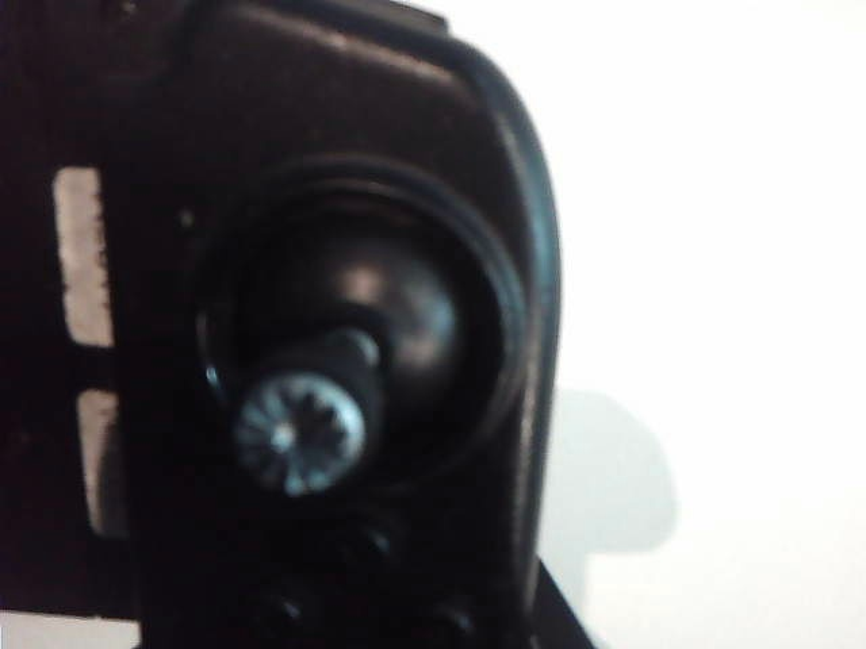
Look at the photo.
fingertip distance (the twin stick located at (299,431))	47 millimetres
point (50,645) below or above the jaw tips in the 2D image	below
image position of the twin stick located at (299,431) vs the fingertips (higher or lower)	higher
